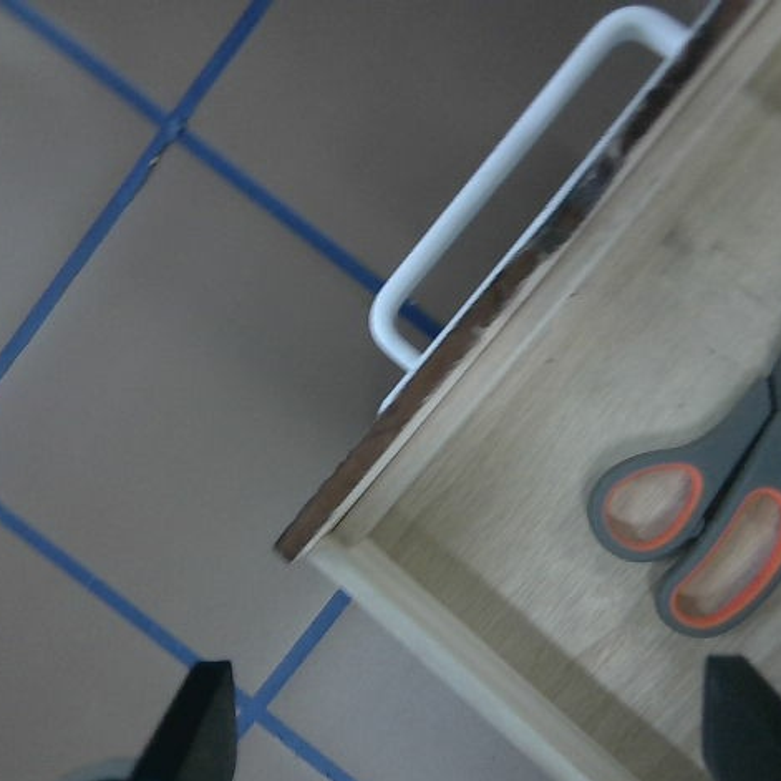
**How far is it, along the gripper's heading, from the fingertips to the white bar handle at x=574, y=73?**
Estimated 15.0 cm.

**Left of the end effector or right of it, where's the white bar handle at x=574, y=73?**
Right!

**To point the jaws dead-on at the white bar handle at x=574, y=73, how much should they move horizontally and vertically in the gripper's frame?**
Move 5.3 cm right and 16.8 cm up.

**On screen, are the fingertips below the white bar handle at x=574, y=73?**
Yes.

